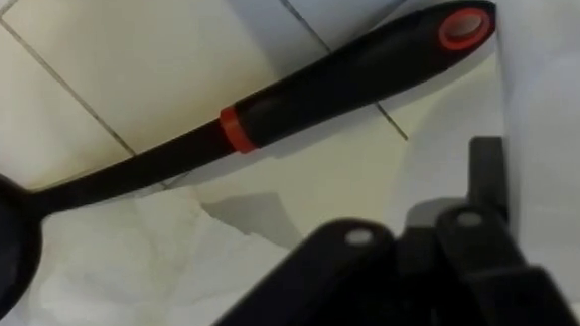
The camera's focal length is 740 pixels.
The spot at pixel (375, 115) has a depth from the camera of 34.9 cm.
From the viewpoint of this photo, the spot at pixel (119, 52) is 36.5 cm away.
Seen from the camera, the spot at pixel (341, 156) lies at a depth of 36.2 cm.
